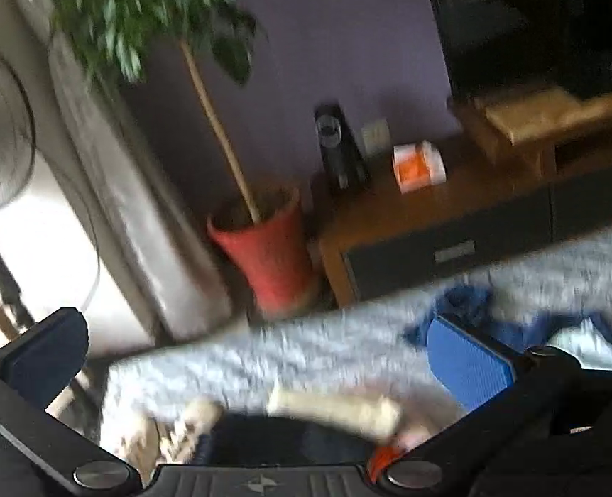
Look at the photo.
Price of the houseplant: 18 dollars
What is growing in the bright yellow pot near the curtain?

The pot near the curtain is red, not yellow, and a leafy plant with a thin trunk is growing in it.

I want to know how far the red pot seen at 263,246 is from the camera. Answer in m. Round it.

Its depth is about 1.3 m.

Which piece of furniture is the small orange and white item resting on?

The low wooden cabinet

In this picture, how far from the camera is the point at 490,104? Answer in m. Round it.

I'd say 1.3 m.

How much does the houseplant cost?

18 dollars

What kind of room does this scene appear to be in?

It appears to be a living room in a home.

